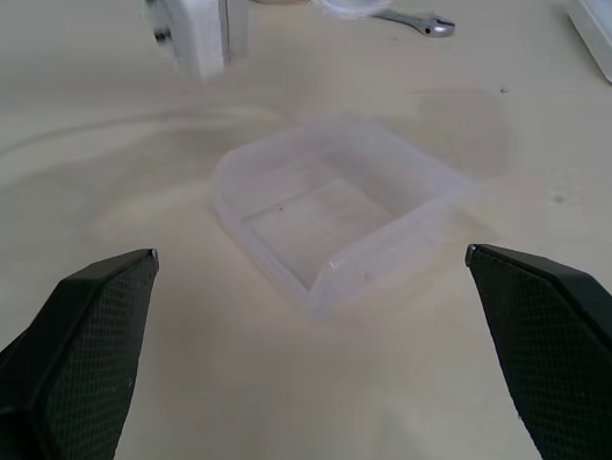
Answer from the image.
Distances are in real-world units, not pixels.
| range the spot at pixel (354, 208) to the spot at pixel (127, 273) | 22.5 cm |
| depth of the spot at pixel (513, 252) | 9.6 cm |
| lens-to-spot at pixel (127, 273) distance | 8.3 cm |
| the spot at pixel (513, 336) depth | 8.7 cm |
